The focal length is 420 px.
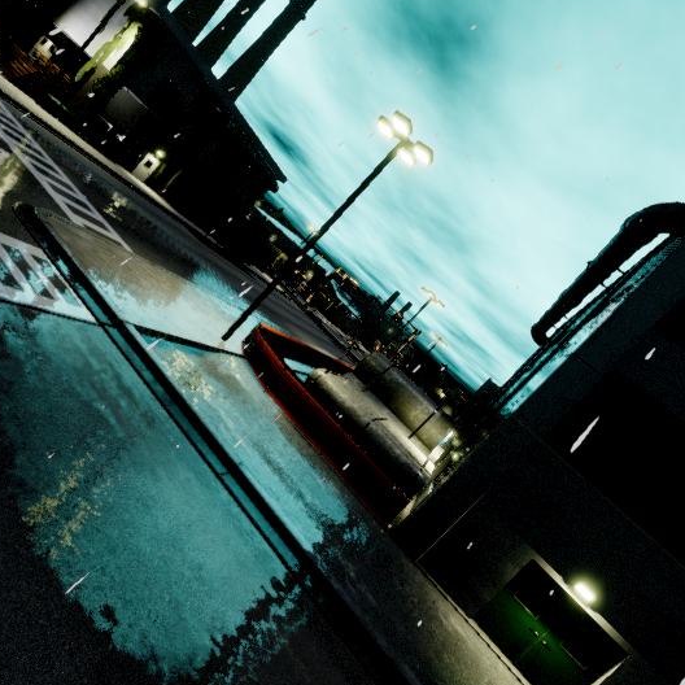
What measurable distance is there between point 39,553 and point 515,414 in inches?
449

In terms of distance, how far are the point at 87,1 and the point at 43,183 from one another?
26748 mm

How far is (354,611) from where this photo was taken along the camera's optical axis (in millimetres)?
7471

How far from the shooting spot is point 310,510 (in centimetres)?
1062

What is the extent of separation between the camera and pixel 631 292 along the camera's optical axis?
483 inches

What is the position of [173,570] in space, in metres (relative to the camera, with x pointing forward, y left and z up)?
(5.51, 2.28, -3.05)

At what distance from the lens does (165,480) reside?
6.85 meters

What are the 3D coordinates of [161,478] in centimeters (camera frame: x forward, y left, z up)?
(683, 302, -226)

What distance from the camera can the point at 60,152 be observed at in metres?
21.7

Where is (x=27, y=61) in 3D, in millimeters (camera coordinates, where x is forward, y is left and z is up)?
(27193, 21072, 18739)

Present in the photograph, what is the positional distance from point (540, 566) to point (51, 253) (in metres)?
15.6

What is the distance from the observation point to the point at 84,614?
4202 millimetres

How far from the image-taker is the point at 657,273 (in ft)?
39.1

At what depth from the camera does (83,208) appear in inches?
646

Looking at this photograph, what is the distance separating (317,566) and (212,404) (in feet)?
17.3

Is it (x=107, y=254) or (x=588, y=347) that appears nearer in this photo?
(x=588, y=347)

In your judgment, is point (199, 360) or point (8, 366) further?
point (199, 360)

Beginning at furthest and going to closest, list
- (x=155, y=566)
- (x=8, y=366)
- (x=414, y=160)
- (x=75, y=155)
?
(x=75, y=155) → (x=414, y=160) → (x=8, y=366) → (x=155, y=566)

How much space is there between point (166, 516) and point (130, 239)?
1542 centimetres

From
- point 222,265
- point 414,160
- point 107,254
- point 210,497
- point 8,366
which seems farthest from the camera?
point 222,265

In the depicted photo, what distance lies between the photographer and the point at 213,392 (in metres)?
11.9

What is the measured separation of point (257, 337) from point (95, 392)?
9345mm
